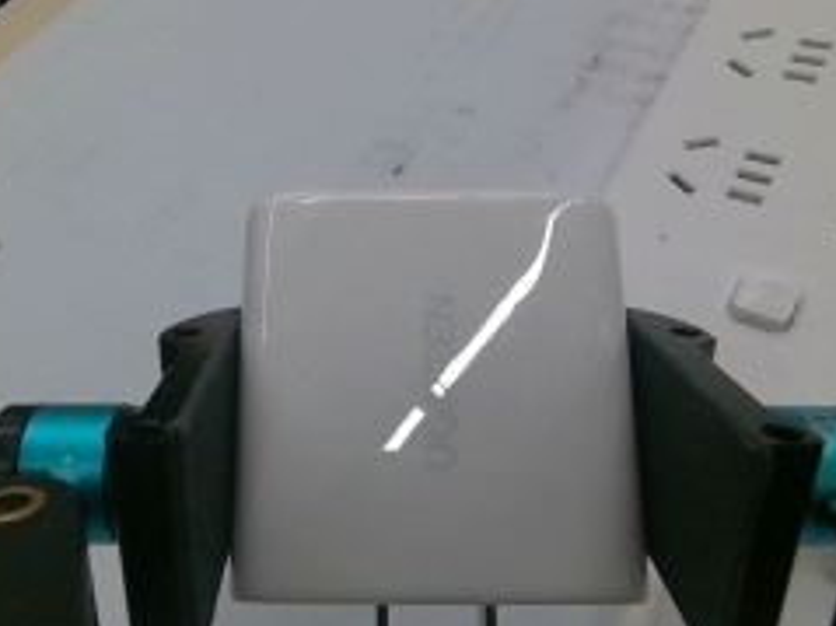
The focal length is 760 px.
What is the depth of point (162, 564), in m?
0.066
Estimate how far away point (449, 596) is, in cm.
7.4
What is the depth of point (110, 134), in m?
0.292
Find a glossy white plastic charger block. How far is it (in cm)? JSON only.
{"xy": [438, 473], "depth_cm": 7.5}
